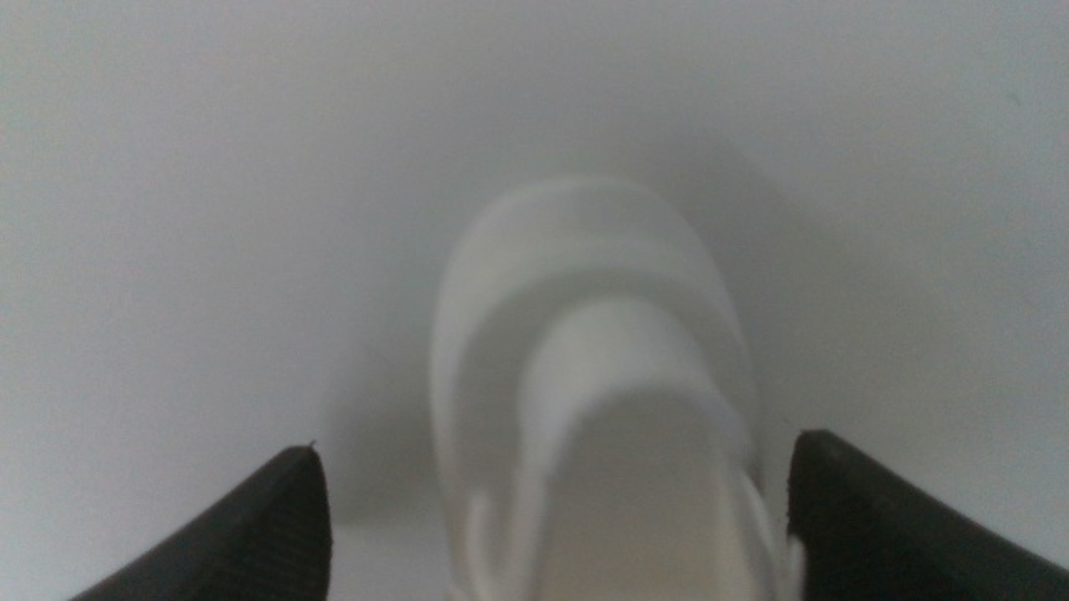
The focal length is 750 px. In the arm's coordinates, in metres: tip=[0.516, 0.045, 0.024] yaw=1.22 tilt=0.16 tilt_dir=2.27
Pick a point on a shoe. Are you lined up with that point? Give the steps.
Shoe: at (593, 419)
Going straight down, the gripper lands at: (565, 482)
Offset right in the image ~ 0.005 m
Offset up in the image ~ 0.010 m
Image right, in the arm's axes = (cos(yaw), sin(yaw)) = (cos(1.22), sin(1.22)) = (0.344, 0.939)
Image up, in the arm's axes = (-sin(yaw), cos(yaw)) = (-0.939, 0.344)
Move = offset right * image right + offset up * image up = 0.005 * (0.344, 0.939) + 0.010 * (-0.939, 0.344) = (-0.008, 0.008) m
Goal = tip + move = (0.516, 0.045) + (-0.008, 0.008) = (0.508, 0.053) m
Length of the move = sqrt((-0.008)**2 + 0.008**2) = 0.011 m
Lined up (within 0.02 m)? 0.011 < 0.02, so yes
